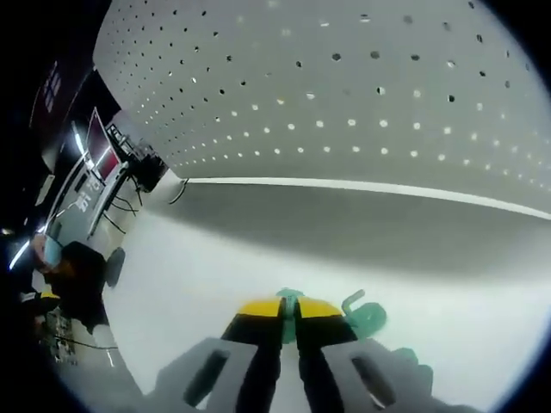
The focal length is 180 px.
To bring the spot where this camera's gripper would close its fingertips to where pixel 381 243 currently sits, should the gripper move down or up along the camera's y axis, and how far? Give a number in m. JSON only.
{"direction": "up", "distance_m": 0.028}

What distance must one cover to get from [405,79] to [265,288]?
0.193 meters

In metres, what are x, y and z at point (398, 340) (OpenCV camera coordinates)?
(0.079, 0.092, 0.087)

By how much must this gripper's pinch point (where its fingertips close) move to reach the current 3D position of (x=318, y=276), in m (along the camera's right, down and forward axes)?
(0.015, -0.002, 0.013)

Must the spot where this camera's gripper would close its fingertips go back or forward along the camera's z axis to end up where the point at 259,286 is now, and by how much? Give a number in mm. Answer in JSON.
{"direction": "forward", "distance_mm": 26}

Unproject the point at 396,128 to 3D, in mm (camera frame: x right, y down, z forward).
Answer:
(80, -60, 106)

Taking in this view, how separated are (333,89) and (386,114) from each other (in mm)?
41

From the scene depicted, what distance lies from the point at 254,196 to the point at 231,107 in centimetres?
11.5

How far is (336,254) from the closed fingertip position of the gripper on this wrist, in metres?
0.041

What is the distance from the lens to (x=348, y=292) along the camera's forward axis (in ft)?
0.409

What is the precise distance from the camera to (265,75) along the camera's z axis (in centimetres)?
10.8

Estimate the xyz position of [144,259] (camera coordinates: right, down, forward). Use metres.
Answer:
(-0.260, 0.088, 0.248)

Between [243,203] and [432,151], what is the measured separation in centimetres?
21.4

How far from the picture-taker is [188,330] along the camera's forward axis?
14.4 centimetres

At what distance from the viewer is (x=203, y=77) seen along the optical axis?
4.67 inches

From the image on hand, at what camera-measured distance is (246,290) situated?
0.155 m

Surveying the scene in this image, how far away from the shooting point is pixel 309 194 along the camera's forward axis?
19.6cm

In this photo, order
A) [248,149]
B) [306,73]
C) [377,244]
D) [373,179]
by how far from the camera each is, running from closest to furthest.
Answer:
[306,73]
[377,244]
[373,179]
[248,149]

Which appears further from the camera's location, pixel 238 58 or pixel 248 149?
pixel 248 149

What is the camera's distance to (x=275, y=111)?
5.32 inches

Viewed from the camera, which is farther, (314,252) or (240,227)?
(240,227)

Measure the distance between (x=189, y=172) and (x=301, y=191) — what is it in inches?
8.53

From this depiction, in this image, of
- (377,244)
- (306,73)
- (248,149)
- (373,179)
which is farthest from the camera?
(248,149)

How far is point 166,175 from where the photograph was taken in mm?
431

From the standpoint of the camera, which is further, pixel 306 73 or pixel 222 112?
pixel 222 112

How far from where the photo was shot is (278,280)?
0.152 meters

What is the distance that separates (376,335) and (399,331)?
0.018 metres
